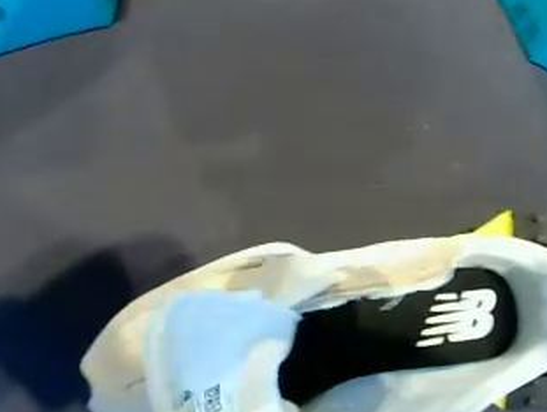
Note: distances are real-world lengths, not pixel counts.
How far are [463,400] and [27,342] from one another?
0.283 meters

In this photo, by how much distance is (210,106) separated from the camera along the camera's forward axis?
0.266 metres

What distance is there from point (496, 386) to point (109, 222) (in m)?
0.261

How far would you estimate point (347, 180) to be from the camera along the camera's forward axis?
25.7 cm

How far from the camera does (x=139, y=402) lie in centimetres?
14.0

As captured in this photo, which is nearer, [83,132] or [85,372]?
[85,372]

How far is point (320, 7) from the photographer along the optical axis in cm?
30.2

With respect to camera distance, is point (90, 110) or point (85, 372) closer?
point (85, 372)

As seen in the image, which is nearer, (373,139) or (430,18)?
(373,139)

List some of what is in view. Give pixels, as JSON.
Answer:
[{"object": "raised tongue", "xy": [218, 365]}]

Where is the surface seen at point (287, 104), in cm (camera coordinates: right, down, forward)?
(1.3, -7.5, 27.0)

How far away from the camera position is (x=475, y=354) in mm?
191

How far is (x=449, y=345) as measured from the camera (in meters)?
0.194

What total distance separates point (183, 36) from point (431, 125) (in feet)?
0.686

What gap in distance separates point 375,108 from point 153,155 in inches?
6.66

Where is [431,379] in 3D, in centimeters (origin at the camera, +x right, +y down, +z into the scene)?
(9.3, 8.9, 17.9)

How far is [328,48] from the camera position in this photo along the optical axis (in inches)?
11.37

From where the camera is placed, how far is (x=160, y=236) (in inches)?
9.36
